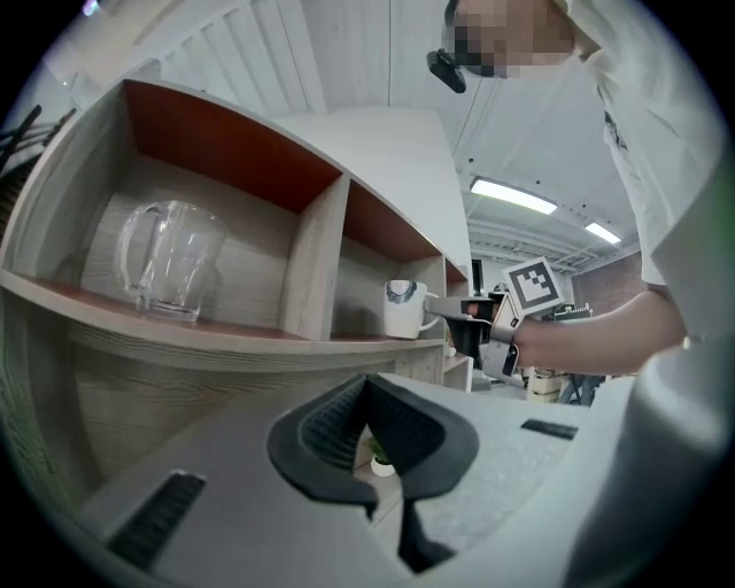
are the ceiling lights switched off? no, they're on
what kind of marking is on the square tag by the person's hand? a black and white blocky pattern
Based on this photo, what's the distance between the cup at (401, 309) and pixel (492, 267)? 171.6 inches
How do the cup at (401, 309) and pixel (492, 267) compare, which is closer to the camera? the cup at (401, 309)
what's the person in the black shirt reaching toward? the shirt is white, and they're reaching toward a mug
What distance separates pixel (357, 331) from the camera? 14.7 inches
